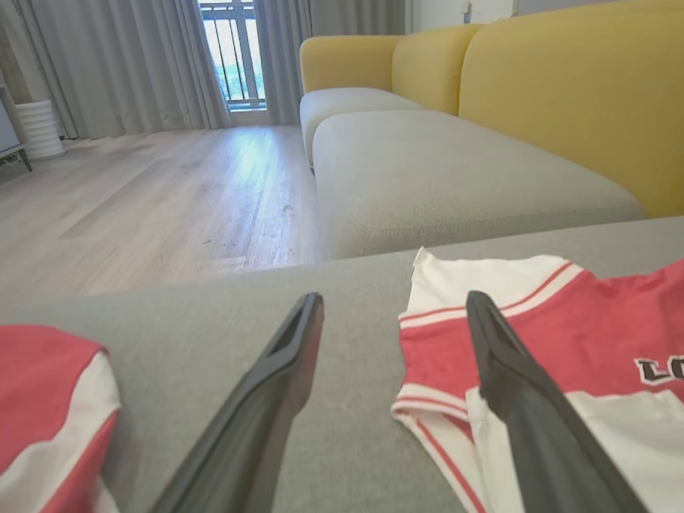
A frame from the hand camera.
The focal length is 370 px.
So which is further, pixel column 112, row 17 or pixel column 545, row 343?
That would be pixel column 112, row 17.
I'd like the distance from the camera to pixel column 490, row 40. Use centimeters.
Roughly 122.1 centimetres from the viewpoint.
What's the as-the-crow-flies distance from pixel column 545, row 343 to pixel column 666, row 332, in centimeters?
About 8.7 centimetres, straight-line.
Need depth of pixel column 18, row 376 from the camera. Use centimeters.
Close to 23.3 centimetres.
